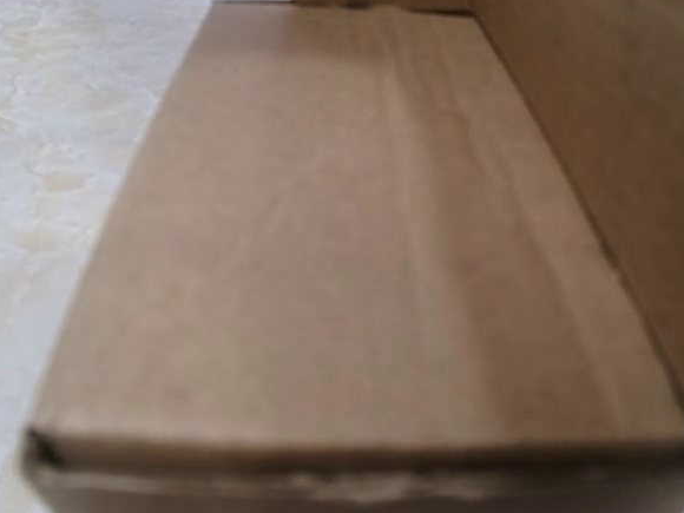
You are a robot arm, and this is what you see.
Quick one: the point at x=162, y=219 nearer the lens than the point at x=107, y=46?
yes
Am I right that the point at x=170, y=2 is closer to the camera than the point at x=77, y=176, or not?
no
The point at x=270, y=352 is how far from the camera? Answer in inches.
I'd estimate 2.0 inches.
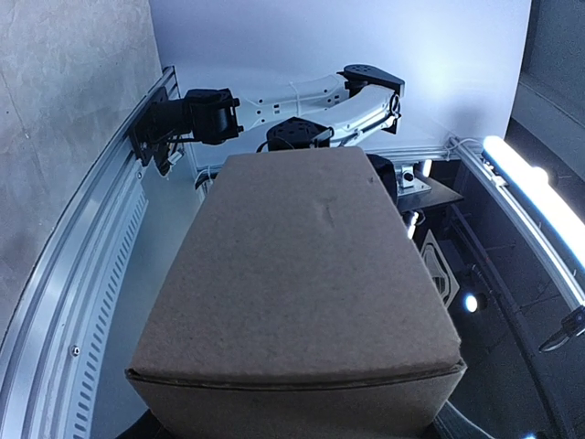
Quick one: the point at x=373, y=25 nearer the lens than the point at x=243, y=257?
no
Am I right that the point at x=408, y=399 is closer to the camera than the point at x=515, y=75, or not?
yes
The point at x=264, y=336 is how far from the camera? Answer in inches.
I'd estimate 2.3 inches.
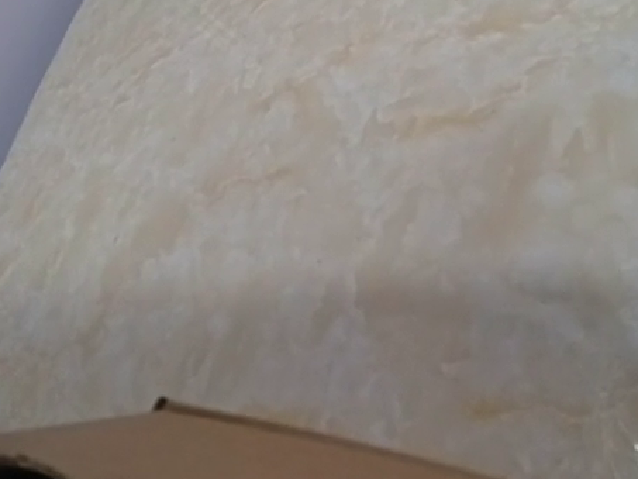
Quick one: the point at x=473, y=243 nearer the lens than the point at x=528, y=440?
no
Am I right that the point at x=65, y=467 is closer to the camera than the point at x=90, y=251, or not?
yes
The point at x=495, y=35 is how far from the camera? Answer in inches.
I'd estimate 12.4 inches.
